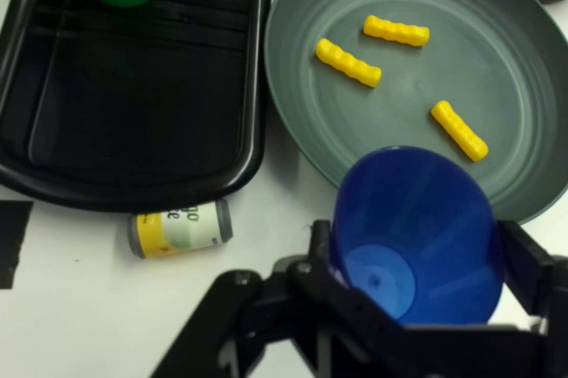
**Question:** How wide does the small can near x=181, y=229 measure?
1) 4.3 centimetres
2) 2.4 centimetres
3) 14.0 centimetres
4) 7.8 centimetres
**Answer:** 2) 2.4 centimetres

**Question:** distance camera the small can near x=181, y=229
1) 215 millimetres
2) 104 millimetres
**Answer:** 1) 215 millimetres

